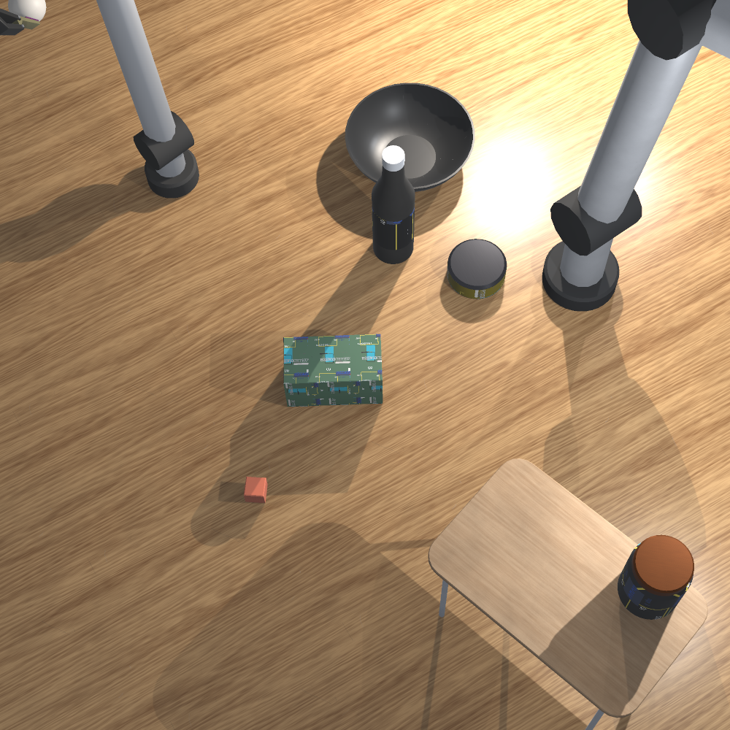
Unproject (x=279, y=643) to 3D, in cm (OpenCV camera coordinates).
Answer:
(-10.9, 35.6, 168.1)

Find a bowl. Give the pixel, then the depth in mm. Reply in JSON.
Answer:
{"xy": [412, 128], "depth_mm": 2028}

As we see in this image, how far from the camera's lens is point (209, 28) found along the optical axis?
6.992 feet

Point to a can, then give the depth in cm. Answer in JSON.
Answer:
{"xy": [477, 269], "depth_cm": 188.1}

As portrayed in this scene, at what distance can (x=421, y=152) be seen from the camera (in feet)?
6.596

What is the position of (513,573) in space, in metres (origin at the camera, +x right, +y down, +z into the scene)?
(0.169, 0.236, 1.493)

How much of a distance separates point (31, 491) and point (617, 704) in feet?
2.725

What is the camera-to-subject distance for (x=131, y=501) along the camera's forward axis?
177.1 centimetres

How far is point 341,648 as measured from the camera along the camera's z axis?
1.677m

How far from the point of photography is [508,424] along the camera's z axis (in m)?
1.811

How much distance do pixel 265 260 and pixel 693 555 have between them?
0.734 m

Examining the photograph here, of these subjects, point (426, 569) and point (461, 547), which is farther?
point (426, 569)

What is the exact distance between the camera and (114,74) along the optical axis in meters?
2.094

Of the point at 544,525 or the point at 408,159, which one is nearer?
the point at 544,525

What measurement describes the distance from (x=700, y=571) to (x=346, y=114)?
2.865ft

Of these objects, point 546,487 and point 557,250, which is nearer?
point 546,487

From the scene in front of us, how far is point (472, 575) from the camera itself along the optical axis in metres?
1.493

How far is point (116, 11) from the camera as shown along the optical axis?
1.675m

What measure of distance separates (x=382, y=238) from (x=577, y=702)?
2.254ft
